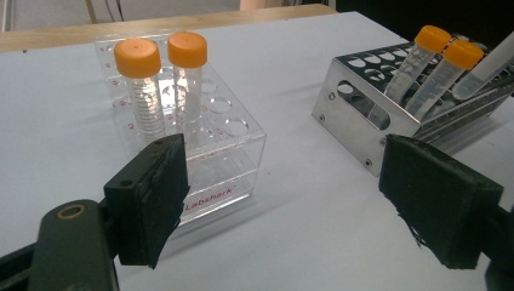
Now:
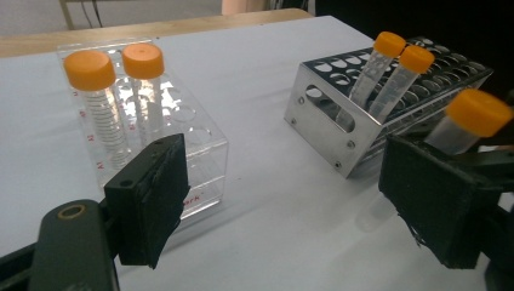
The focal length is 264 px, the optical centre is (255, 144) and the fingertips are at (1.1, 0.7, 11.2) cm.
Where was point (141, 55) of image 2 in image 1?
[186, 43]
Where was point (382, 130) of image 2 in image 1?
[419, 128]
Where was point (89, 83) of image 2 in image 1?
[137, 70]
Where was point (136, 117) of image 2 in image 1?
[174, 107]
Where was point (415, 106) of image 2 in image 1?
[454, 104]
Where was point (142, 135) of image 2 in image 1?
[179, 125]
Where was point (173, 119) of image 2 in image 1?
[210, 110]
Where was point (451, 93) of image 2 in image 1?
[489, 94]
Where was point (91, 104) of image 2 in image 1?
[136, 92]
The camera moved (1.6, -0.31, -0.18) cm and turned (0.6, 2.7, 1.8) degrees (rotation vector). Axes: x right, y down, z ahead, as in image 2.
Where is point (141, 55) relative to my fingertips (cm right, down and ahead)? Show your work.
Match in image 1: (186, 43)
Lens distortion: small
Without the rotation = (186, 43) rotated by (-0.6, -2.7, -1.8) degrees = (170, 47)
Shift in x = 170 - 141 = 29 px
Pixels from centre = 170 - 255 = -85 px
Depth = (focal length · move right - pixels from centre · move ahead) / shift = (264 · 1.6 - (-85) · (-0.18)) / 29 = (422.4 - 15.3) / 29 = 407.1 / 29 = 14.0 cm
Right of the camera = (x - centre x) · depth / focal length = (141 - 255) · 14.0 / 264 = -6.0 cm
Down from the camera = (y - centre y) · depth / focal length = (55 - 144) · 14.0 / 264 = -4.7 cm
Offset = (right, down, depth) - fingertips = (-6.0, -4.7, 14.0) - (1.1, 0.7, 11.2) = (-7.1, -5.4, 2.8) cm
Between the fingers? no
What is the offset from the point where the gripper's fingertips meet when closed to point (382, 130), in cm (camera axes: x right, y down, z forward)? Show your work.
Match in image 1: (419, 128)
Lens distortion: small
Without the rotation = (419, 128) rotated by (-0.6, -2.7, -1.8) degrees = (402, 126)
Shift in x = 402 - 382 = 20 px
Pixels from centre = 402 - 255 = 147 px
Depth = (focal length · move right - pixels from centre · move ahead) / shift = (264 · 1.6 - 147 · (-0.18)) / 20 = (422.4 - (-26.46)) / 20 = 448.86 / 20 = 22.4 cm
Right of the camera = (x - centre x) · depth / focal length = (382 - 255) · 22.4 / 264 = 10.8 cm
Down from the camera = (y - centre y) · depth / focal length = (130 - 144) · 22.4 / 264 = -1.2 cm
Offset = (right, down, depth) - fingertips = (10.8, -1.2, 22.4) - (1.1, 0.7, 11.2) = (9.7, -1.9, 11.2) cm
Between the fingers? no
